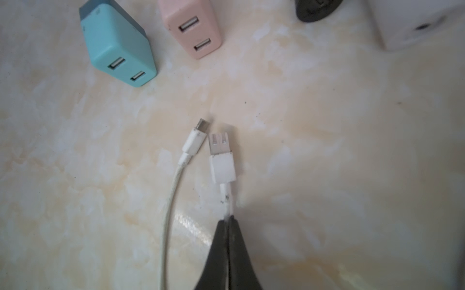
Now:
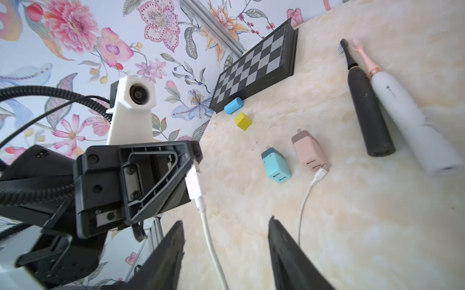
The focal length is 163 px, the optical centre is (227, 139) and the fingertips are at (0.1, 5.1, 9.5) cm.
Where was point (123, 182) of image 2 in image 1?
out of view
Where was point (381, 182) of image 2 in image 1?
[304, 69]
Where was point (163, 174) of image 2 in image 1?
out of view
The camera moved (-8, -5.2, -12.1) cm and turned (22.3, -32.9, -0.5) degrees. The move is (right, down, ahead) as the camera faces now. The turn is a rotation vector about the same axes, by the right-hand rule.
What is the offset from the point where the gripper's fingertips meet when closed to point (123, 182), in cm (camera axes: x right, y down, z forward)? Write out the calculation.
In image 1: out of view, so can't triangulate
Estimated depth ≈ 13.2 cm
Right of the camera ≈ -8.4 cm
Down from the camera ≈ 3.3 cm
From the fingertips = (right, down, depth) - fingertips = (-8.4, 3.3, 13.2) - (0.1, 5.1, 9.5) = (-8.5, -1.8, 3.7) cm
Between the fingers? no
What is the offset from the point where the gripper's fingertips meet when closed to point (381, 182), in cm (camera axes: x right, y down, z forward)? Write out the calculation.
In image 1: (304, 69)
Lens distortion: small
With the camera's turn undone = (304, 69) rotated by (-22.3, 32.9, 0.5) degrees = (464, 119)
Shift in x = 464 - 381 = 83 px
Pixels from centre = 464 - 227 = 237 px
Depth = (focal length * move right - pixels from centre * move ahead) / shift = (163 * (-8) - 237 * (-12.1)) / 83 = (-1304 - (-2867.7)) / 83 = 1563.7 / 83 = 18.8 cm
Right of the camera ≈ 17.9 cm
Down from the camera ≈ 4.7 cm
From the fingertips = (right, down, depth) - fingertips = (17.9, 4.7, 18.8) - (0.1, 5.1, 9.5) = (17.8, -0.4, 9.3) cm
Between the fingers? no
